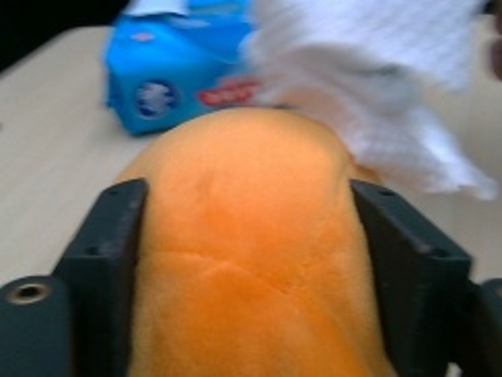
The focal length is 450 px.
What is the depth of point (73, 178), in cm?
33.5
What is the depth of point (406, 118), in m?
0.119
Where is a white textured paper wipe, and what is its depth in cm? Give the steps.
Location: (367, 1)
Endpoints: (254, 66), (468, 66)
Span in pixels = 468 - 254 = 214 px
True span ≈ 5.3 cm
Depth = focal length · true span / span in pixels = 450 · 5.3 / 214 = 11.1 cm
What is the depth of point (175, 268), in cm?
8.3
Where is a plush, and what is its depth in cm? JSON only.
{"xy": [258, 353], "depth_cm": 7.4}
